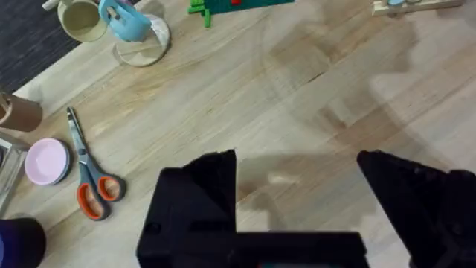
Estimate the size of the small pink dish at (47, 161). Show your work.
Physical size ≈ 8.0 cm
Edge pixels: (48, 138), (48, 184)
Apparent size = 184 - 138 = 46 px
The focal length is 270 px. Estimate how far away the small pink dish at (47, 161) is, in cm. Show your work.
Distance from the camera = focal length * physical size / apparent size = 270 * 8.0 / 46 = 47.0 cm
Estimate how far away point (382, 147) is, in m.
0.386
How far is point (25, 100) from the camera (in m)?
0.480
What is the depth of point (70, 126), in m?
0.477
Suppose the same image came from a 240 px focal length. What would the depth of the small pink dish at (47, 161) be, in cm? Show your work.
Distance from the camera = focal length * physical size / apparent size = 240 * 8.0 / 46 = 41.7 cm
